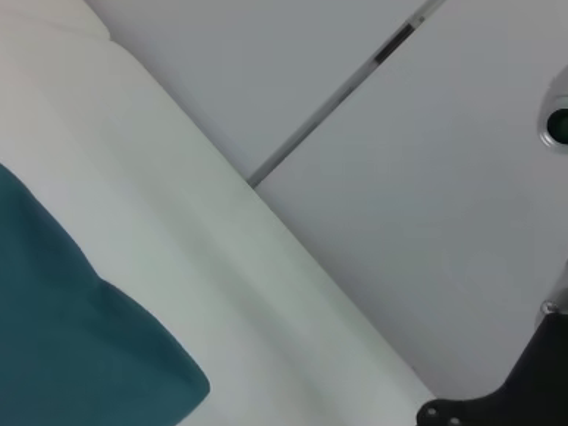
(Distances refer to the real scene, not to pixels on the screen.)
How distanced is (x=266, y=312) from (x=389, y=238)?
21.5 centimetres

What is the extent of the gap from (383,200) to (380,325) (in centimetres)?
11.3

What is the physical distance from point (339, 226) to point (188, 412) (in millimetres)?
429

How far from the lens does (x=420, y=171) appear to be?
2.602ft

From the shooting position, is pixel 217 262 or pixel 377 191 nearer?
pixel 217 262

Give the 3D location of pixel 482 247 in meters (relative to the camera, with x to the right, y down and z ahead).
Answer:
(0.168, 0.030, 0.780)

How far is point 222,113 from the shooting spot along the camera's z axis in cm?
84.8

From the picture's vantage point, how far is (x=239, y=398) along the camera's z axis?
494mm

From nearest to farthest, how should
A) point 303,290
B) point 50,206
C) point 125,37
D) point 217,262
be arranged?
point 50,206 < point 217,262 < point 303,290 < point 125,37

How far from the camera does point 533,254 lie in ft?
2.518

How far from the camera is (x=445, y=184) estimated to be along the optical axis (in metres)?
0.787

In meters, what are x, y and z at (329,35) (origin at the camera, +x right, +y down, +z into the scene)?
(0.040, -0.156, 0.808)

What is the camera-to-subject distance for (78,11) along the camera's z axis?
2.671 feet

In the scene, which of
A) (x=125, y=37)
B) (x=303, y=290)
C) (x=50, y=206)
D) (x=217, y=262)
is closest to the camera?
(x=50, y=206)

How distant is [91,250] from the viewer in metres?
0.488

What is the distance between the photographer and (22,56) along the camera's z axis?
0.623 m

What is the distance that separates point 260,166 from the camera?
0.842 meters

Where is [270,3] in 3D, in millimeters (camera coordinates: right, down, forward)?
(-13, -189, 822)

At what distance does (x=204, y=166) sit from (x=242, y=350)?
0.255m

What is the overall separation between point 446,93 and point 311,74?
0.121 meters

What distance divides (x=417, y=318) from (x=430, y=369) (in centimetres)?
4.7

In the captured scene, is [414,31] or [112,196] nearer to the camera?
[112,196]
